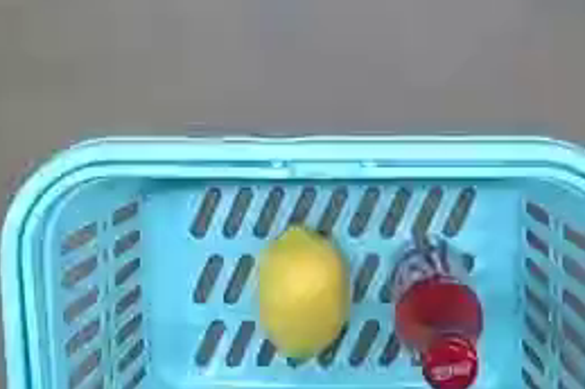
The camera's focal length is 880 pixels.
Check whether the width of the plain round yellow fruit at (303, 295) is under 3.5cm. no
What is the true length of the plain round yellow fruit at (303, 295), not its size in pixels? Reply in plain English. About 8.4cm, I think.
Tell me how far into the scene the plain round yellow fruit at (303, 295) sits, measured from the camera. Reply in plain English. The plain round yellow fruit at (303, 295) sits about 55.4cm away.
